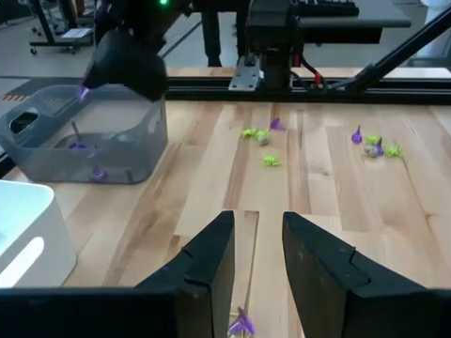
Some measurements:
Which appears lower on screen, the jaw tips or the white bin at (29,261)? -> In the shot, the white bin at (29,261) appears lower than the jaw tips.
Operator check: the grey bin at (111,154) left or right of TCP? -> Left!
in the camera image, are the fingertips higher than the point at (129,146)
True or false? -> False.
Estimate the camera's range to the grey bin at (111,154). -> Its depth is about 36.0 cm.
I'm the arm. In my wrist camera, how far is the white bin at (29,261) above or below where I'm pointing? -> The white bin at (29,261) is 9.0 cm down.
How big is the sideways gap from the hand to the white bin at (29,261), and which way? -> Approximately 16.8 cm left.
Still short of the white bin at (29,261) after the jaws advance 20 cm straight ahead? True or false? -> False
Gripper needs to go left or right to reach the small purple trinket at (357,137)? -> Going by the photo, right.
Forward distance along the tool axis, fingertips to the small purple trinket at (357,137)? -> 33.4 cm in the pointing direction.
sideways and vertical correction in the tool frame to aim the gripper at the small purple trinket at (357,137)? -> Move the gripper 17.0 cm right and 4.8 cm down.
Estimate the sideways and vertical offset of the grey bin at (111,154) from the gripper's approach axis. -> In the tool frame, pointing the fingers straight at the grey bin at (111,154) calls for a shift of 15.4 cm left and 4.8 cm down.
